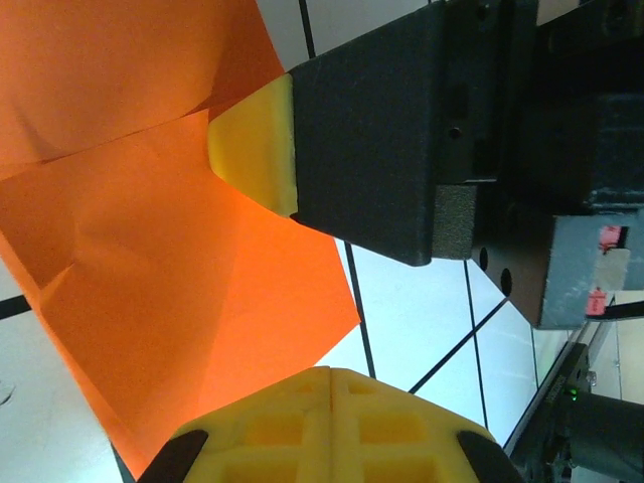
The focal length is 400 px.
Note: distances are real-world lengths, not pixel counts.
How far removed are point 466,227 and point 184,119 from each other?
0.084m

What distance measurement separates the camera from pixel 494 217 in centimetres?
9.7

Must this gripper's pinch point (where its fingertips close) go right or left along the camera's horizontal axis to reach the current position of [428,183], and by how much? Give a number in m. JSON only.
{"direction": "right", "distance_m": 0.023}

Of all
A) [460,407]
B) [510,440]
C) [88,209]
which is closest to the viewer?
[88,209]

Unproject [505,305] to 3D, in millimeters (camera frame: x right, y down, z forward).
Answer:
(134, 44, 285)

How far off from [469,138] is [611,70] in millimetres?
28

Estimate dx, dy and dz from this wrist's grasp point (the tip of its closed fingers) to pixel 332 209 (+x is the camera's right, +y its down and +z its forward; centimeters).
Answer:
(0.2, -4.2, 0.3)

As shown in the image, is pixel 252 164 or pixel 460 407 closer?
pixel 252 164

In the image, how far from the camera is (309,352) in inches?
5.89

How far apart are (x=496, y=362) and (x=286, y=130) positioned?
249mm

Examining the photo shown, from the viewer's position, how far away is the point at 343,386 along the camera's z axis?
8.0cm

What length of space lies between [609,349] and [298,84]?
0.635 meters

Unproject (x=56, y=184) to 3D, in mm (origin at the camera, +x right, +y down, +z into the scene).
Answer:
(-62, -14, 93)

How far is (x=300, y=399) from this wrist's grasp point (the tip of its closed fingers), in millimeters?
21

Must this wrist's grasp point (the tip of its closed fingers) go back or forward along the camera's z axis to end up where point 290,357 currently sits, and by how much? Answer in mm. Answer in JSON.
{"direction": "forward", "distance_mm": 49}

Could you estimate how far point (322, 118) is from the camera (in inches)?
3.58

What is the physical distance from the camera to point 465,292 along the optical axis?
240 millimetres

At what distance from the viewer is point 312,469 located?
0.055 meters

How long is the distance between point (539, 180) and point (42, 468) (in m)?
0.127

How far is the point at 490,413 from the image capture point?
0.267m

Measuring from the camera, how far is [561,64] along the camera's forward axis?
0.085 meters

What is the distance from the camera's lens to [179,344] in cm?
11.4

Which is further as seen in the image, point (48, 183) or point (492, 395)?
point (492, 395)

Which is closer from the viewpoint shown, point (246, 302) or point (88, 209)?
point (88, 209)

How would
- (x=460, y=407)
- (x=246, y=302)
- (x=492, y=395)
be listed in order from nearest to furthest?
(x=246, y=302)
(x=460, y=407)
(x=492, y=395)

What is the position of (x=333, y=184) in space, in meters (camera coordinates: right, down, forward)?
(0.003, -0.014, 0.095)

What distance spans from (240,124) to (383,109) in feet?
0.124
